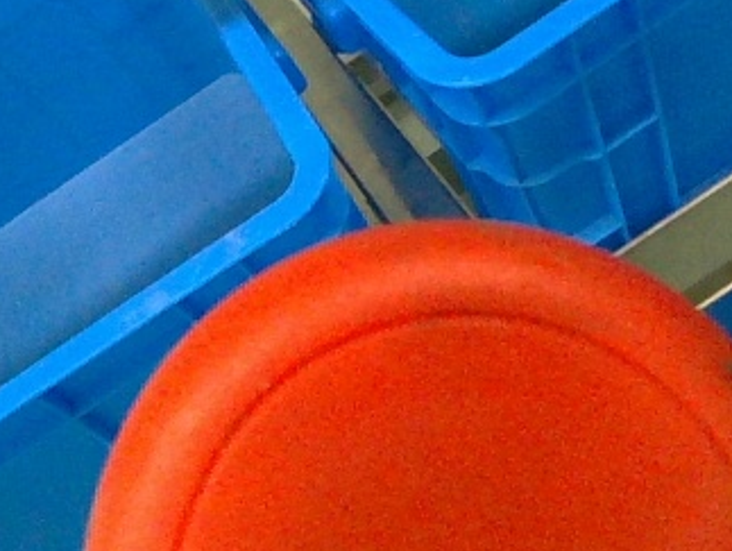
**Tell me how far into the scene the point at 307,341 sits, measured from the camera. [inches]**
3.0 in

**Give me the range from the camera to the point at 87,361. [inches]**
12.9 in

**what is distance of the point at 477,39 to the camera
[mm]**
567 mm

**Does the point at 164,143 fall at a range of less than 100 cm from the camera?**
Yes

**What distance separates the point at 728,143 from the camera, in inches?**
16.9 in

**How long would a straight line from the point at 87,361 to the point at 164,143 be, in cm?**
31.8 cm

